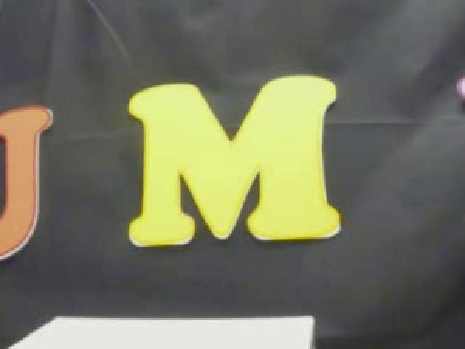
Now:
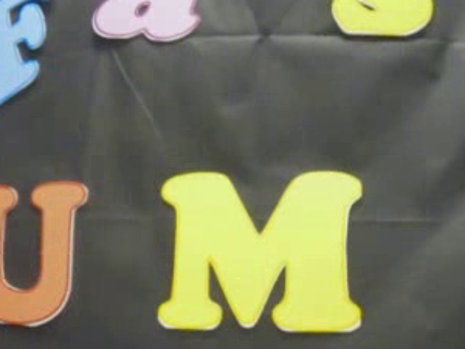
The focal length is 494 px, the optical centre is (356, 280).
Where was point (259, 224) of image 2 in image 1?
[231, 131]
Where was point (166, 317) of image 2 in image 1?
[137, 234]
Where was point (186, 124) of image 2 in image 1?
[153, 40]
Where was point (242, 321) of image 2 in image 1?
[216, 233]
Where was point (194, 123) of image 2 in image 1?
[160, 38]
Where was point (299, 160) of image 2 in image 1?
[271, 66]
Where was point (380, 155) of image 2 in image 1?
[355, 59]
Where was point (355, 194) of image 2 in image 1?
[330, 97]
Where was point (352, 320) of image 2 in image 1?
[331, 225]
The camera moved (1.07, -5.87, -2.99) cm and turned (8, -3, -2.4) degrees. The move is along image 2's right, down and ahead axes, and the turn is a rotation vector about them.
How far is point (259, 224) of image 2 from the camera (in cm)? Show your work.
In image 1: (231, 131)
Lens distortion: too large to triangulate
Depth ≈ 81.2 cm
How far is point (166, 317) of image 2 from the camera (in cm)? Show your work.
In image 1: (137, 234)
Lens distortion: too large to triangulate
Depth ≈ 81.1 cm
